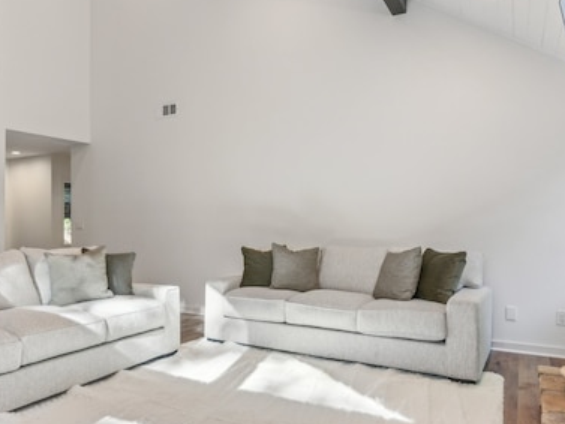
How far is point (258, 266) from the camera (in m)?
4.51
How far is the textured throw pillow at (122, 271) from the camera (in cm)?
391.8
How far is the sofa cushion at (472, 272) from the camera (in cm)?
391.8
